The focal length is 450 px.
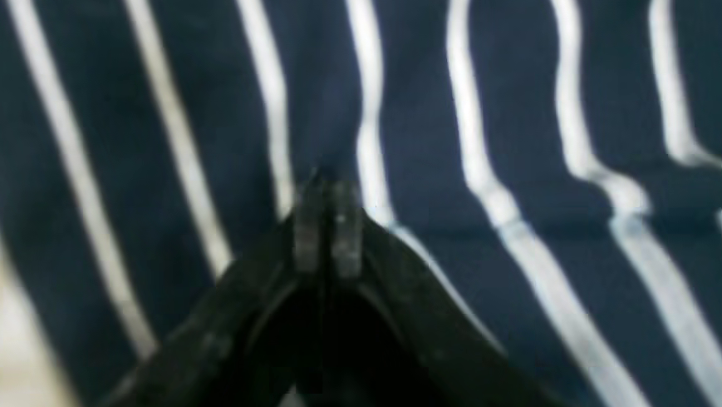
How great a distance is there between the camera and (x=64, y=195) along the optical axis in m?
0.113

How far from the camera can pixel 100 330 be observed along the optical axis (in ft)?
0.368

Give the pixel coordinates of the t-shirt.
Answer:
(456, 91)

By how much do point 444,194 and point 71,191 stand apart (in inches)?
3.97

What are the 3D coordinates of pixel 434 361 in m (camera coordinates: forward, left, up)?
(0.064, -0.010, -0.023)

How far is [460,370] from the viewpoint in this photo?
0.204 feet

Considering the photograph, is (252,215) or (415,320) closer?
(415,320)

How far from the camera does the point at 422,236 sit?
0.130m

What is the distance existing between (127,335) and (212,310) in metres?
0.056

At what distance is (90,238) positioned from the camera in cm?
11.3

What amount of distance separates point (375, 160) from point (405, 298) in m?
0.059

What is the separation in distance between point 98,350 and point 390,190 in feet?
0.294

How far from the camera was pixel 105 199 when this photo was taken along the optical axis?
0.114 m

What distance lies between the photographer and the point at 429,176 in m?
0.133

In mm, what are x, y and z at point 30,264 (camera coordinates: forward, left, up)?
(111, 86, -16)

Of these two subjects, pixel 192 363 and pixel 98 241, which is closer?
pixel 192 363

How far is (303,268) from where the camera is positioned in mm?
86
